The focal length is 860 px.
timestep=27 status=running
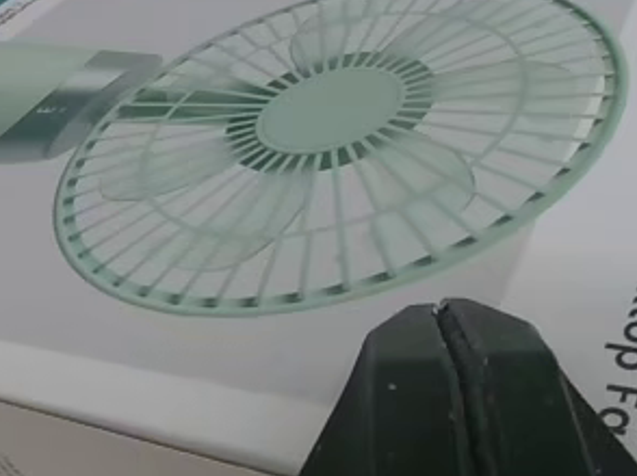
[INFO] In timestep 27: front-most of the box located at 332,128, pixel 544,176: pixel 544,176
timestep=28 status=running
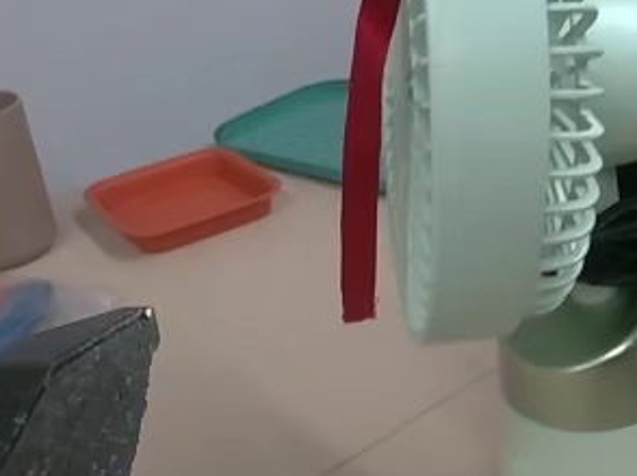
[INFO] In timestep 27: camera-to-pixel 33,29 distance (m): 0.256
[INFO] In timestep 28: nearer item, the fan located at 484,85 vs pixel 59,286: fan located at 484,85
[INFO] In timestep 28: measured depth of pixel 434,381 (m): 0.395
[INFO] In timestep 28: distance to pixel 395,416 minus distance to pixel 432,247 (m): 0.196
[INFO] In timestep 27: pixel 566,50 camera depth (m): 0.162
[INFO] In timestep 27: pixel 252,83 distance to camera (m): 0.192
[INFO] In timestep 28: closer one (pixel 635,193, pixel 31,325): pixel 635,193
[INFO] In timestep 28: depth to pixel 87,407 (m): 0.079
